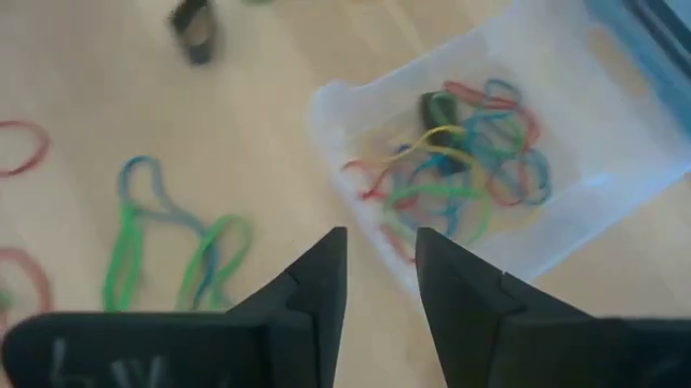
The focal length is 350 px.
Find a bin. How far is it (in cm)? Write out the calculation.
Position in the image: (605, 97)
Endpoints: (472, 30), (571, 251)
Size in pixels = sqrt((571 - 472)^2 + (251 - 30)^2) = 242 px
True size: about 19.3 cm
Distance from the camera = focal length * true size / size in pixels = 350 * 19.3 / 242 = 27.9 cm
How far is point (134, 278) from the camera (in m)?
0.233
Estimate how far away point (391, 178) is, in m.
0.258
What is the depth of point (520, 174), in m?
0.264
